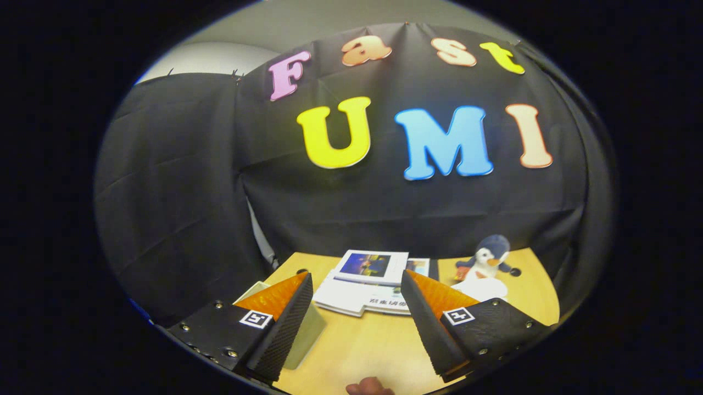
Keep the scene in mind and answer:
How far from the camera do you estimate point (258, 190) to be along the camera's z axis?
0.95 metres

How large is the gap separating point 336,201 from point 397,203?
0.888 ft

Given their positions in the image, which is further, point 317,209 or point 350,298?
point 317,209

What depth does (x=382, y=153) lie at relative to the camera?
66.8 cm

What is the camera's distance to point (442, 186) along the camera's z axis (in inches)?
24.90

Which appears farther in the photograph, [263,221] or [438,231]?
[263,221]

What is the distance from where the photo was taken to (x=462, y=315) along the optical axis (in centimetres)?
6.3

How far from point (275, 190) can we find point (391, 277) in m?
0.77

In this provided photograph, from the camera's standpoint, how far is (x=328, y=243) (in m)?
0.89

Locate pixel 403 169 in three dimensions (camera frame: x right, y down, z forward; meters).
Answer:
(0.175, -0.156, 0.661)

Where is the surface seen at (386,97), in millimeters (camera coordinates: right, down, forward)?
(114, -485, 585)

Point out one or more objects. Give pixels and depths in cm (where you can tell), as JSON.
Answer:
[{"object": "plush penguin", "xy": [486, 264], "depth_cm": 37.7}, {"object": "light wooden table", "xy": [362, 345]}]

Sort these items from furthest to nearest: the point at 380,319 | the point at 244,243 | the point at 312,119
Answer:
the point at 244,243, the point at 312,119, the point at 380,319

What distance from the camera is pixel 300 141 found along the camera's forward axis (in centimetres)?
76.7

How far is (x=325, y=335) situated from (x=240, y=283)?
832 mm

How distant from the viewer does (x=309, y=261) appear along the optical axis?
0.81 meters

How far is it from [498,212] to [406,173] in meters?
0.43

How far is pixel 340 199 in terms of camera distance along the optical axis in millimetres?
795
